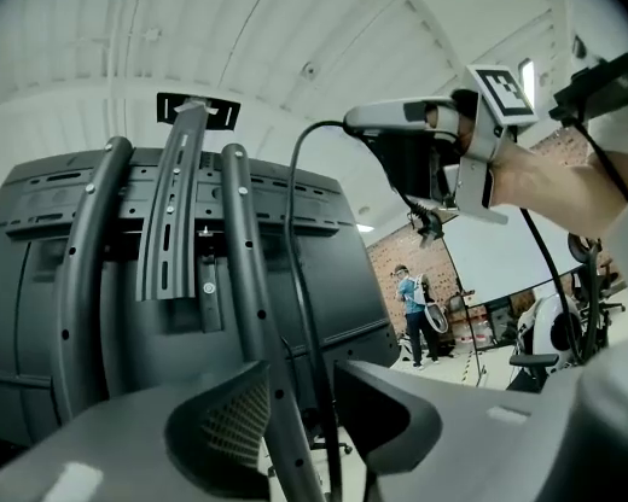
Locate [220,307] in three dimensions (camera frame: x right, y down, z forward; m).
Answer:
(-0.147, 0.086, 0.255)

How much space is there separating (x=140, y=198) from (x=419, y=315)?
3270mm

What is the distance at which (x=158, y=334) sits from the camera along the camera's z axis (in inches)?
7.41

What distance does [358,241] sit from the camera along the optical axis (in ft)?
1.908

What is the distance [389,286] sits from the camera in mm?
3688

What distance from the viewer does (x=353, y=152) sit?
2122 mm

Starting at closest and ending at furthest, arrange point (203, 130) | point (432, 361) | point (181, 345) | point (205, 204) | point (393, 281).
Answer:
point (181, 345), point (205, 204), point (203, 130), point (432, 361), point (393, 281)

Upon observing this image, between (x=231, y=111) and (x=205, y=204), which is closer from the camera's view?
(x=205, y=204)

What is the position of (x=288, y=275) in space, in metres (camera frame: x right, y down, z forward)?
(-0.055, 0.053, 0.383)

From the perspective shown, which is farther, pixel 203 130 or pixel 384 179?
pixel 384 179

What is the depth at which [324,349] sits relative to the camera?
12.99 inches

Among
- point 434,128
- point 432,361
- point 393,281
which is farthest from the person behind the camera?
point 393,281

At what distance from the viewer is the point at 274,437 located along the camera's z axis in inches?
5.24

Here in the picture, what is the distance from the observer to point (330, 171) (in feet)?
7.667

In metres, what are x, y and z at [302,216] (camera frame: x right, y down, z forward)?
(-0.023, -0.069, 0.367)

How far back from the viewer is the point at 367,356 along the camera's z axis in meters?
0.361

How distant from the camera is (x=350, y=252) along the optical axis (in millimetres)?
536

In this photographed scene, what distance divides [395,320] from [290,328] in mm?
3848

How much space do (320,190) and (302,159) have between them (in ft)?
5.531

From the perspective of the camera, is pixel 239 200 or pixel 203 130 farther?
pixel 203 130

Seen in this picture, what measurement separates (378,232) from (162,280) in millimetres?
4107

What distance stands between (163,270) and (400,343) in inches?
140.69

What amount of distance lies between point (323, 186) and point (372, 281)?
35.9 centimetres
